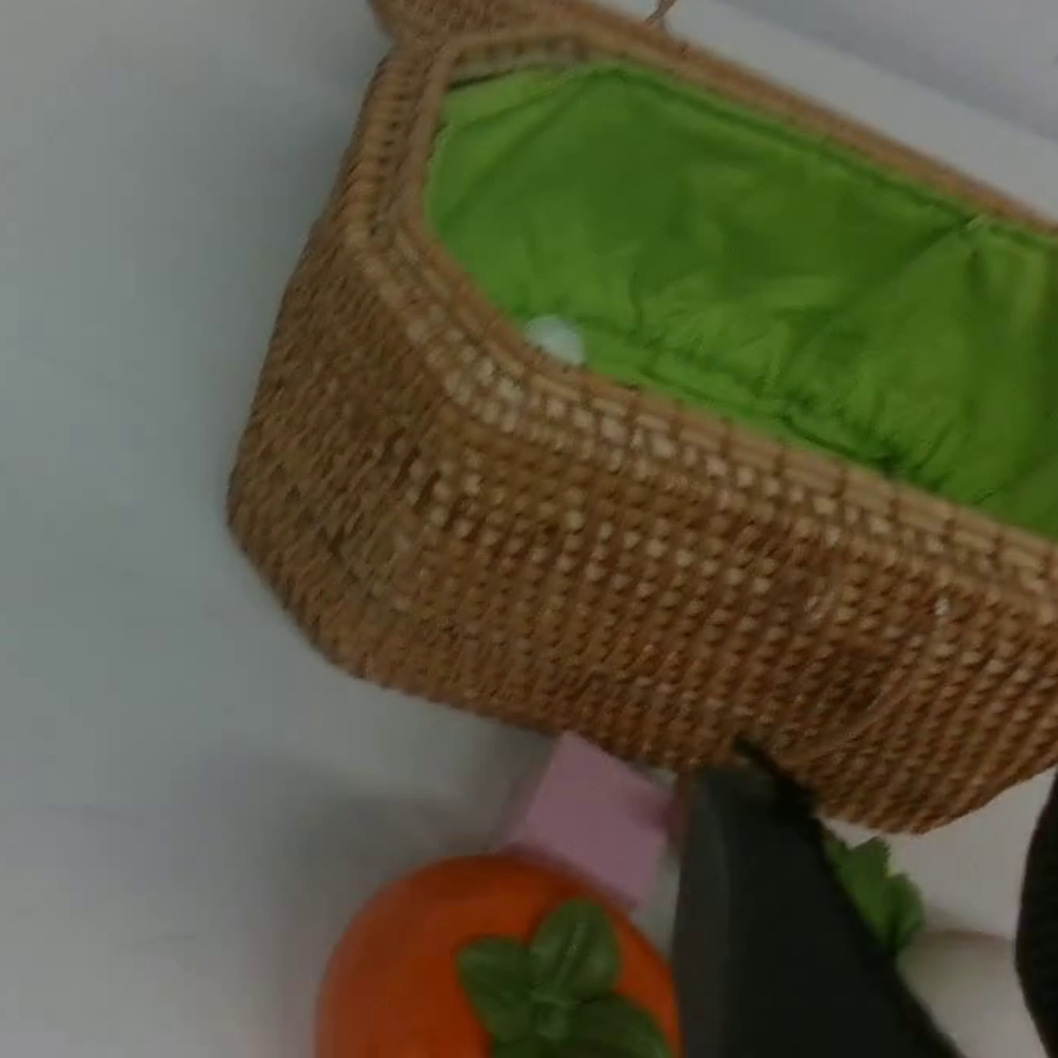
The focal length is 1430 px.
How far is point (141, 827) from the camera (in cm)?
35.2
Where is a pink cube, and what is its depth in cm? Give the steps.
Location: (591, 810)
Opposite edges: (527, 786), (663, 854)
Size in the image = √((663 − 527)² + (854 − 786)²) = 152 px
Real size ≈ 3.9 cm
Depth = focal length × real size / size in the image = 1430 × 3.9 / 152 = 36.7 cm
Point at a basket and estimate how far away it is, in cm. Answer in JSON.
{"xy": [577, 561], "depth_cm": 34.2}
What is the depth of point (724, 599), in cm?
34.3
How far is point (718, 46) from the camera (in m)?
0.70
